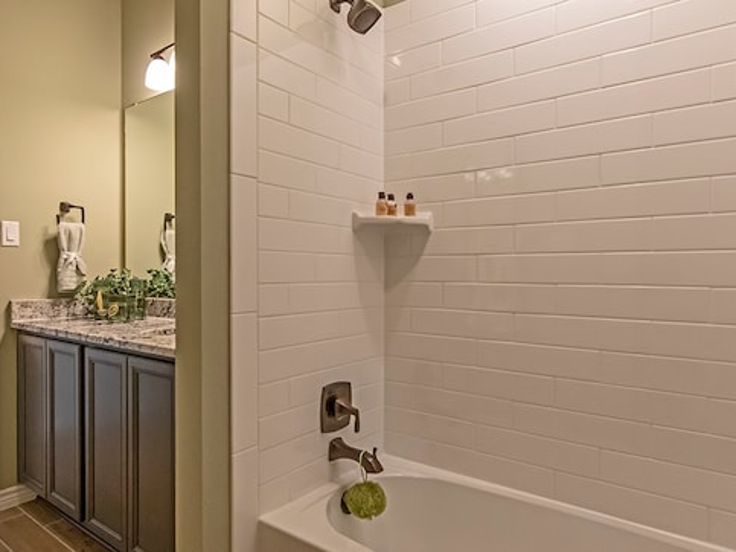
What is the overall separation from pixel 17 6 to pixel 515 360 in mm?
2894

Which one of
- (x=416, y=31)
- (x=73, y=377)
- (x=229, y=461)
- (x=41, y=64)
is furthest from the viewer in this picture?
(x=41, y=64)

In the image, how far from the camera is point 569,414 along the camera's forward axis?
1.50m

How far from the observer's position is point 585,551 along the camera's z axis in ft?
4.73

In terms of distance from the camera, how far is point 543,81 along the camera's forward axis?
59.9 inches

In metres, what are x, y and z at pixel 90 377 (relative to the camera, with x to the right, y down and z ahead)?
(-1.13, 0.41, 1.98)

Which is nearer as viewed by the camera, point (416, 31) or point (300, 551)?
point (300, 551)

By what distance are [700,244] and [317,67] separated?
1.12m

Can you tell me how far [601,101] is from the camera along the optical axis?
144 centimetres

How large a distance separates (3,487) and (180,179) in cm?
212

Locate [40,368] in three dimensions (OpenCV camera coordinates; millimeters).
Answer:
(-1539, 433, 2273)

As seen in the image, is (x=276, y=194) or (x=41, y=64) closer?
(x=276, y=194)

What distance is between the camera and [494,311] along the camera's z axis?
1.61 metres

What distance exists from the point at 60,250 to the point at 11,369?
0.65m

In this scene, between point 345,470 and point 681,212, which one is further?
point 345,470

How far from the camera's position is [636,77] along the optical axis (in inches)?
54.9

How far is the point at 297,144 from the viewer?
56.2 inches

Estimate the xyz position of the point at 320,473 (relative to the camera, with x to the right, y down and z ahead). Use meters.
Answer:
(-0.14, 0.59, 1.52)

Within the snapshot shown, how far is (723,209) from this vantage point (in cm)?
130

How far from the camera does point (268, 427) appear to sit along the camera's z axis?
133 centimetres

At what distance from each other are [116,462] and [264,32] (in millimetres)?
1601

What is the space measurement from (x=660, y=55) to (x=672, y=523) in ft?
3.91

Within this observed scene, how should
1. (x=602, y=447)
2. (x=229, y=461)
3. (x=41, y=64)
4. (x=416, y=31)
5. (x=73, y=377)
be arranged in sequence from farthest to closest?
(x=41, y=64) > (x=73, y=377) > (x=416, y=31) > (x=602, y=447) > (x=229, y=461)
